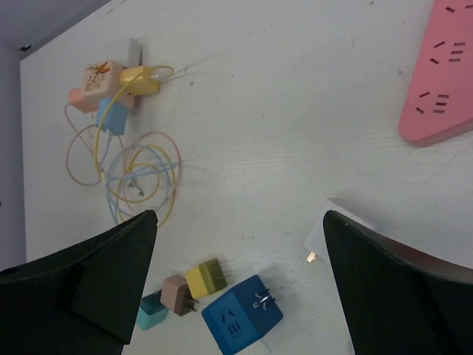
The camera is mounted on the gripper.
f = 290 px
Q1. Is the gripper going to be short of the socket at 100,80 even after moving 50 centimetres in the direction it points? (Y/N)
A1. N.

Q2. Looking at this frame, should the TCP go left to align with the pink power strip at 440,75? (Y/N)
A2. N.

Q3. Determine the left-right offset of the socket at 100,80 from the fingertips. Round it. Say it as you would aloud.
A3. Left by twenty-one centimetres.

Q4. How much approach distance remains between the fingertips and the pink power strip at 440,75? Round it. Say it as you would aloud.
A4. Fourteen centimetres.

